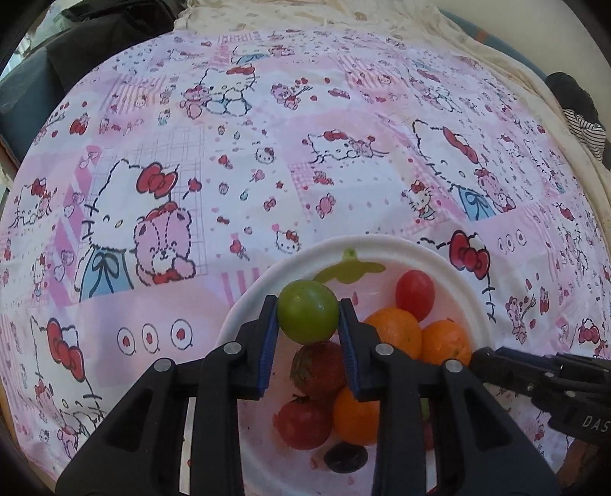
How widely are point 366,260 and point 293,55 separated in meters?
0.346

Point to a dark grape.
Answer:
[345,458]

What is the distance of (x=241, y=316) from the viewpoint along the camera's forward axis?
12.1cm

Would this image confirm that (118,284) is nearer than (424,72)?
Yes

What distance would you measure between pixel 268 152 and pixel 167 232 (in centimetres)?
10.6

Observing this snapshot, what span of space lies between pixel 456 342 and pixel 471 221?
115 mm

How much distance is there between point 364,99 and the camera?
0.245m

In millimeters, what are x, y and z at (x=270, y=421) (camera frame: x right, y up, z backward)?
(-22, -106, -111)

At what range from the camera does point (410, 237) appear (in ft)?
0.531

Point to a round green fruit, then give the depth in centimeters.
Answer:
(308, 317), 10.1 centimeters

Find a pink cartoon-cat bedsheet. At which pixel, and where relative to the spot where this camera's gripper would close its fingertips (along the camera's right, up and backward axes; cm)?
(266, 153), offset (-3.4, 11.3, -5.7)

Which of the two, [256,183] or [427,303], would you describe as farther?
[256,183]

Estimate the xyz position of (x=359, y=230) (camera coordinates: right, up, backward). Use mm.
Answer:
(36, 10, -159)

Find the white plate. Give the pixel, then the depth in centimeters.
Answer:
(400,249), 15.3 centimeters

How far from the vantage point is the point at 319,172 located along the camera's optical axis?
0.181m

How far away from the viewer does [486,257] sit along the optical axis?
156mm

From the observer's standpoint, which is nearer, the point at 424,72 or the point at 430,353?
the point at 430,353

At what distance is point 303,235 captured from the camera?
155 mm

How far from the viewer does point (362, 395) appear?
6.3 cm

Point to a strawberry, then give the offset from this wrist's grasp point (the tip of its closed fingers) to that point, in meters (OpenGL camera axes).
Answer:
[316, 368], offset (0.005, -0.029, 0.020)

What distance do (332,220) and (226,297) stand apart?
0.086 metres

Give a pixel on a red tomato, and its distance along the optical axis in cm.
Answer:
[415,295], 13.6 cm

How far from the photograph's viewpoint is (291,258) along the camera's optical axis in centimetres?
13.8
